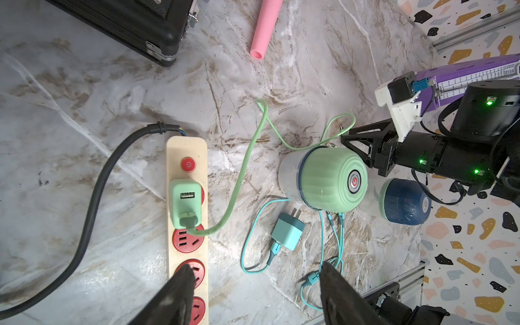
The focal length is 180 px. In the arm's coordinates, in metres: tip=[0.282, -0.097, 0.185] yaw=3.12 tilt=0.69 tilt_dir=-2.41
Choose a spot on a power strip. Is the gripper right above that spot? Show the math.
Power strip: at (187, 149)
Spot straight below the gripper: (189, 206)
Gap right in the picture ≈ -0.007 m
Gap up in the picture ≈ 0.069 m
Picture right, in the arm's axes = (cos(yaw), sin(yaw)) = (cos(3.12), sin(3.12)) = (-1.000, 0.022)
Picture up, in the arm's axes = (-sin(yaw), cos(yaw)) = (-0.022, -1.000)
Move = gap right × picture right + gap up × picture up = -0.007 × (-1.000, 0.022) + 0.069 × (-0.022, -1.000) = (0.005, -0.069) m
New position = tip + move = (0.282, -0.097) + (0.005, -0.069) = (0.287, -0.166) m
Length of the move = √(0.005² + (-0.069)²) = 0.069 m
Lined up (within 0.02 m)? 0.069 ≥ 0.02, so no
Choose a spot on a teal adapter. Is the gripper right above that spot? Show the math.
Teal adapter: at (288, 231)
Spot straight below the gripper: (189, 206)
Gap right in the picture ≈ 0.141 m
Gap up in the picture ≈ -0.047 m
Picture right, in the arm's axes = (cos(yaw), sin(yaw)) = (cos(3.12), sin(3.12)) = (-1.000, 0.022)
Picture up, in the arm's axes = (-sin(yaw), cos(yaw)) = (-0.022, -1.000)
Move = gap right × picture right + gap up × picture up = 0.141 × (-1.000, 0.022) + (-0.047) × (-0.022, -1.000) = (-0.140, 0.050) m
New position = tip + move = (0.282, -0.097) + (-0.140, 0.050) = (0.142, -0.047) m
Length of the move = √((-0.140)² + 0.050²) = 0.149 m
Lined up (within 0.02 m)? 0.149 ≥ 0.02, so no
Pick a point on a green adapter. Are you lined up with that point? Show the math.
Green adapter: at (185, 192)
Spot straight below the gripper: (189, 206)
Gap right in the picture ≈ -0.018 m
Gap up in the picture ≈ 0.028 m
Picture right, in the arm's axes = (cos(yaw), sin(yaw)) = (cos(3.12), sin(3.12)) = (-1.000, 0.022)
Picture up, in the arm's axes = (-sin(yaw), cos(yaw)) = (-0.022, -1.000)
Move = gap right × picture right + gap up × picture up = -0.018 × (-1.000, 0.022) + 0.028 × (-0.022, -1.000) = (0.017, -0.028) m
New position = tip + move = (0.282, -0.097) + (0.017, -0.028) = (0.299, -0.125) m
Length of the move = √(0.017² + (-0.028)²) = 0.033 m
Lined up (within 0.02 m)? 0.033 ≥ 0.02, so no
